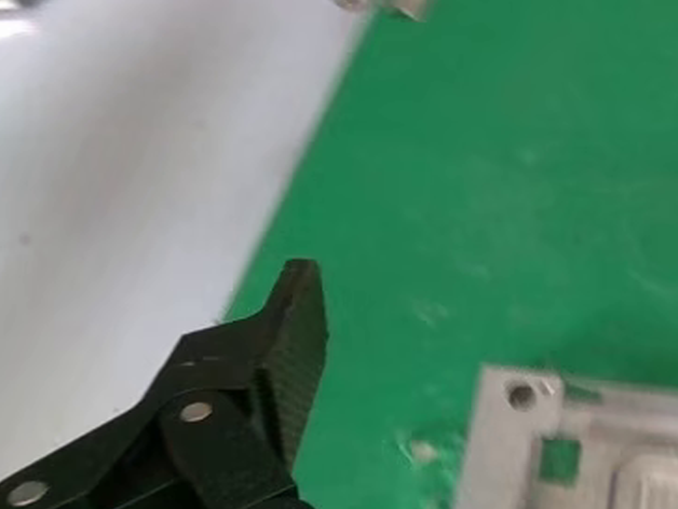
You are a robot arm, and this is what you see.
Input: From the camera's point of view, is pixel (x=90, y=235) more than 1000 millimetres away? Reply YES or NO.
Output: NO
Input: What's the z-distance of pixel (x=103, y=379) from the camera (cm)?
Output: 39.8
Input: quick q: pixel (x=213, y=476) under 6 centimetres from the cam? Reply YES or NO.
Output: NO
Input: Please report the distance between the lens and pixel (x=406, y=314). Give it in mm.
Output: 287
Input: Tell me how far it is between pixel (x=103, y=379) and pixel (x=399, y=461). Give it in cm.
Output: 18.4
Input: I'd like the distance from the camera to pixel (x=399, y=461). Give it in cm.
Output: 26.4
